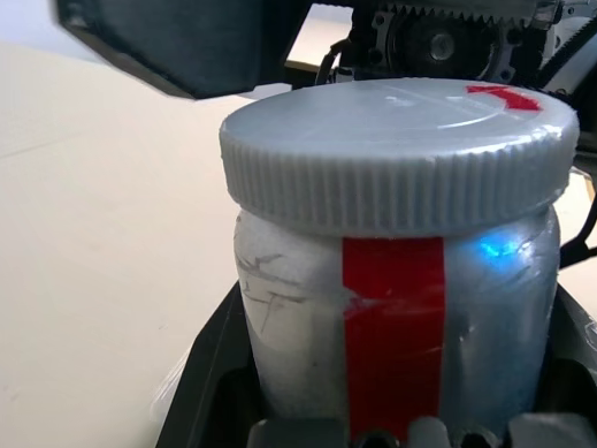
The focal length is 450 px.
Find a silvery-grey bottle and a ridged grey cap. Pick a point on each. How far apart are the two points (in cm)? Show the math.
Silvery-grey bottle: pixel (396, 234), depth: about 6.1 cm
Ridged grey cap: pixel (412, 157), depth: about 5.7 cm
Offset across the image: about 1.0 cm
Depth offset = 6.1 - 5.7 = 0.4 cm
Distance = sqrt(offset across the image^2 + depth offset^2) = sqrt(1.0^2 + 0.4^2) = 1.1 cm
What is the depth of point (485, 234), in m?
0.064
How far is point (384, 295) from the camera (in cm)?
6.3
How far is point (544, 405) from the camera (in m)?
0.084
